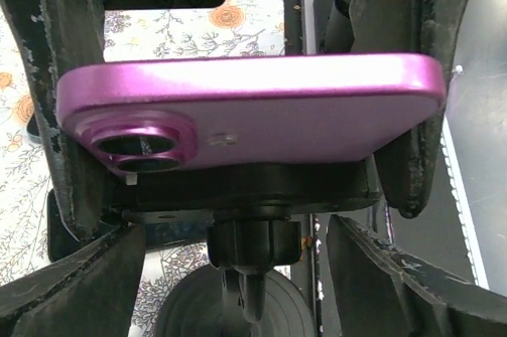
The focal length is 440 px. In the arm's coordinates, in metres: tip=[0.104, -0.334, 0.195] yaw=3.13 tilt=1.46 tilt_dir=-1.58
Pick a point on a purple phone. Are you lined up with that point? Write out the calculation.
Purple phone: pixel (202, 113)
Spot straight below the gripper: (234, 226)
Error right in the image ≈ -0.006 m
Error up in the image ≈ -0.017 m (measured in the arm's xy plane; from this camera angle, the point appears above the landing spot)
Image right, in the arm's axes = (cos(yaw), sin(yaw)) = (cos(3.13), sin(3.13)) = (-1.000, 0.012)
Image up, in the arm's axes = (-sin(yaw), cos(yaw)) = (-0.012, -1.000)
Move = error right × image right + error up × image up = -0.006 × (-1.000, 0.012) + (-0.017) × (-0.012, -1.000) = (0.006, 0.017) m
Goal = tip + move = (0.104, -0.334) + (0.006, 0.017) = (0.110, -0.317) m
Length of the move = √(0.006² + 0.017²) = 0.018 m
Lined up (within 0.02 m)? 0.018 < 0.02, so yes
